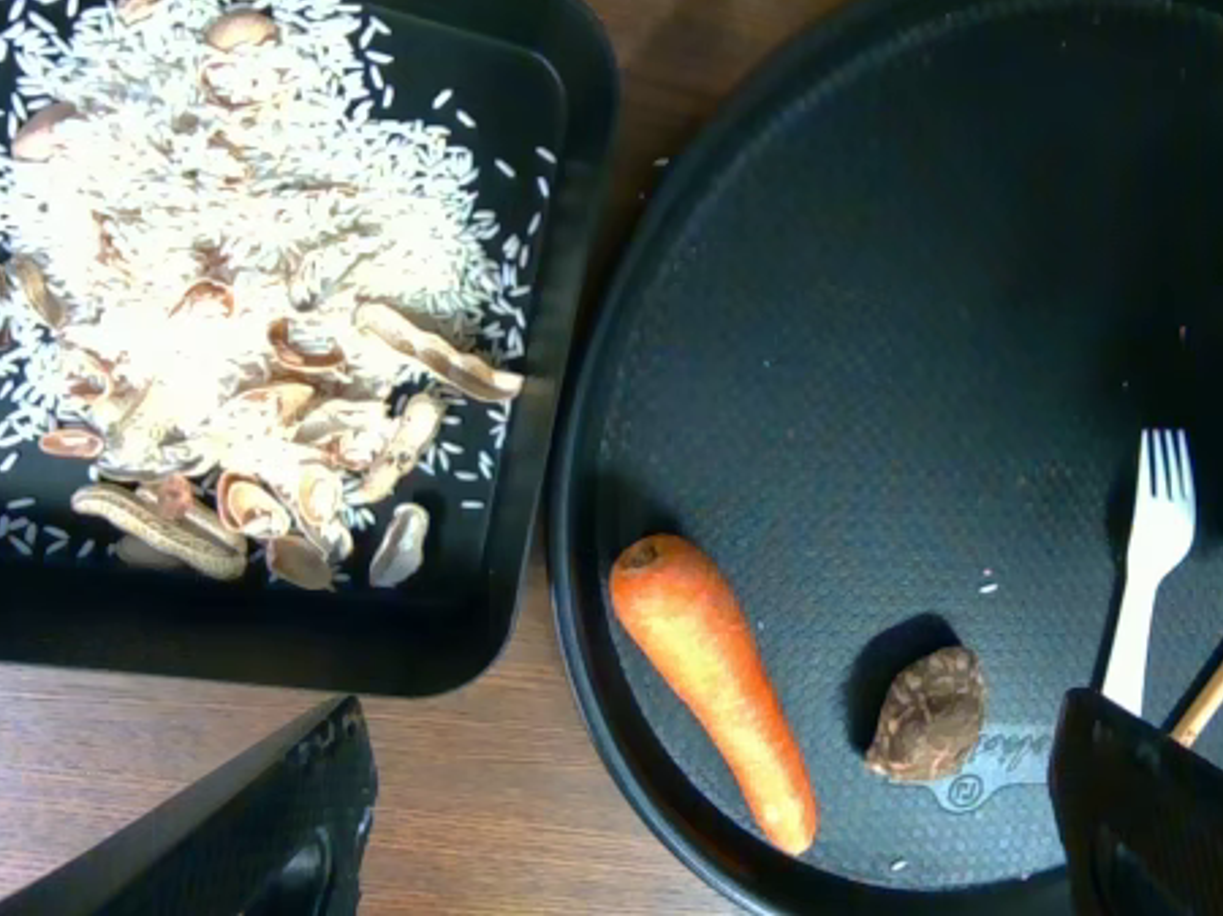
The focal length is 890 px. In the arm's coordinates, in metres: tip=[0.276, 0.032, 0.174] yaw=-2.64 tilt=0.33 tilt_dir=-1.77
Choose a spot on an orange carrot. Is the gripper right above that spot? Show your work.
Orange carrot: pixel (672, 593)
Where the gripper would land: (591, 425)
Gap right in the picture ≈ 0.021 m
Gap up in the picture ≈ -0.048 m
Picture right, in the arm's axes = (cos(yaw), sin(yaw)) = (cos(-2.64), sin(-2.64)) = (-0.877, -0.481)
Picture up, in the arm's axes = (-sin(yaw), cos(yaw)) = (0.481, -0.877)
Move = gap right × picture right + gap up × picture up = 0.021 × (-0.877, -0.481) + (-0.048) × (0.481, -0.877) = (-0.042, 0.032) m
Target = tip + move = (0.276, 0.032) + (-0.042, 0.032) = (0.234, 0.064) m
Length of the move = √((-0.042)² + 0.032²) = 0.053 m
Lined up (within 0.02 m)? 0.053 ≥ 0.02, so no
